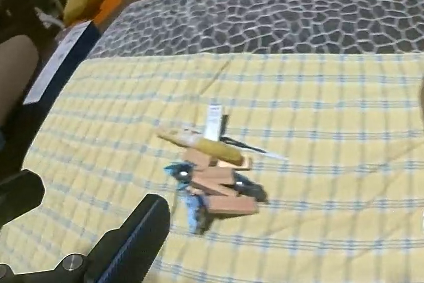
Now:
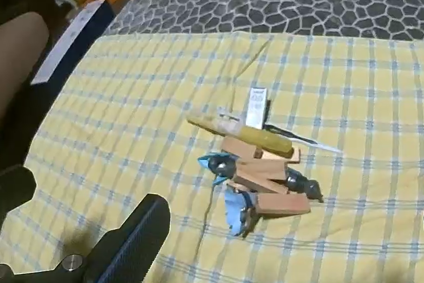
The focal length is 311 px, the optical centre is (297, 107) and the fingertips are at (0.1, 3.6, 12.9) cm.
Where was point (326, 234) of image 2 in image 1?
[271, 232]
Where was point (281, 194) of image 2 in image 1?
[231, 197]
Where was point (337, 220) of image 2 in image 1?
[281, 219]
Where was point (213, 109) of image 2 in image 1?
[179, 124]
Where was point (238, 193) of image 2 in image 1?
[193, 196]
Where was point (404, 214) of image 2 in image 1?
[343, 214]
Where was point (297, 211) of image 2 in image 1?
[245, 211]
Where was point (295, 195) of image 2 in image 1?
[244, 197]
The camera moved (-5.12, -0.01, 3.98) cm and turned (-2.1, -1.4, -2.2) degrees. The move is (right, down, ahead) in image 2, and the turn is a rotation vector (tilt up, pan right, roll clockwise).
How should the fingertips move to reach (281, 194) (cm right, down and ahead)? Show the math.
In image 1: (231, 197)
Lens distortion: too large to triangulate
Depth by eye ~ 27.8 cm
Right of the camera ~ -1.4 cm
Down from the camera ~ 8.0 cm
From the fingertips = (right, down, depth) - fingertips = (-1.4, 8.0, 27.8) - (0.1, 3.6, 12.9) = (-1.5, 4.4, 14.9) cm
Between the fingers? no
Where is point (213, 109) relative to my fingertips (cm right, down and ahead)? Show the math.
In image 1: (179, 124)
Lens distortion: too large to triangulate
Depth by eye ~ 37.2 cm
Right of the camera ~ -10.2 cm
Down from the camera ~ 0.3 cm
From the fingertips = (right, down, depth) - fingertips = (-10.2, 0.3, 37.2) - (0.1, 3.6, 12.9) = (-10.3, -3.3, 24.3) cm
Between the fingers? no
